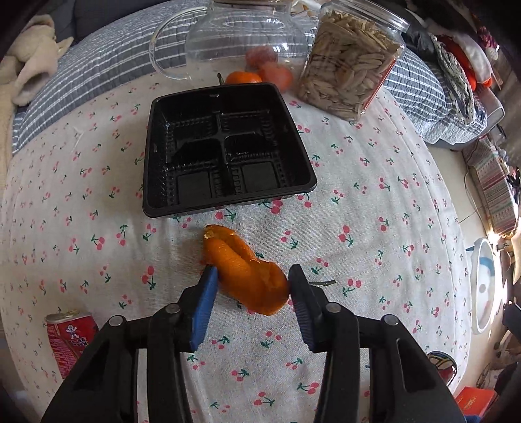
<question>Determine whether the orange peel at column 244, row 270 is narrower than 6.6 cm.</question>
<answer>yes</answer>
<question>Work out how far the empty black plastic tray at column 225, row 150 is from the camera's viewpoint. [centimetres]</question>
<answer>13.3 cm, roughly.</answer>
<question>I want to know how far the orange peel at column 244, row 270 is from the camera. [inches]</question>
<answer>Looks like 4.6 in.</answer>
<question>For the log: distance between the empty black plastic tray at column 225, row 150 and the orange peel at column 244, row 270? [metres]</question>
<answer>Approximately 0.082 m.</answer>
